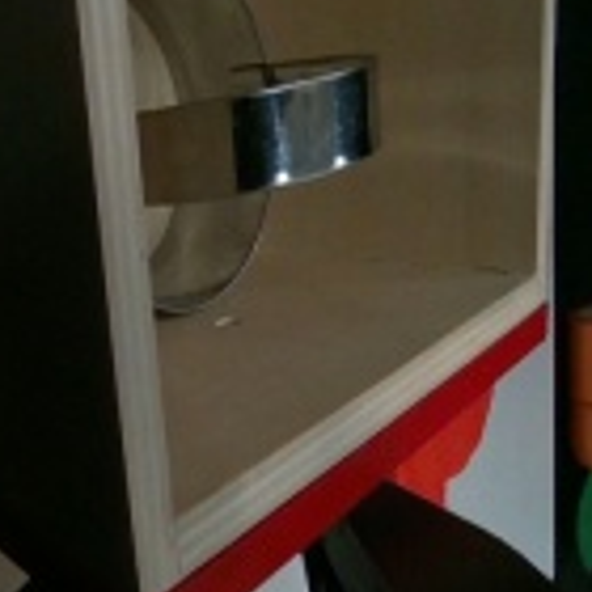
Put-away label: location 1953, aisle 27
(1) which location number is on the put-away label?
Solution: Location 1953
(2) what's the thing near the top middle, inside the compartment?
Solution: It's a shiny curved metal band that sticks out in front of a round metal piece.
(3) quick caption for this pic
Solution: A tilted, close-up view into an open wooden compartment holding a shiny metal item, with a red strip along the bottom edge.
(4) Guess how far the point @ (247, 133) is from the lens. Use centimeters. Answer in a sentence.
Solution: Its depth is about 10.3 cm.
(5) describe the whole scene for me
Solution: An open wooden compartment with pale edges fills most of the view, with a round metal item and a shiny curved band inside it. A red strip runs along its lower edge, with a red-orange shape and a dark object below. The left side is dark, and bits of orange and green show at the right edge.
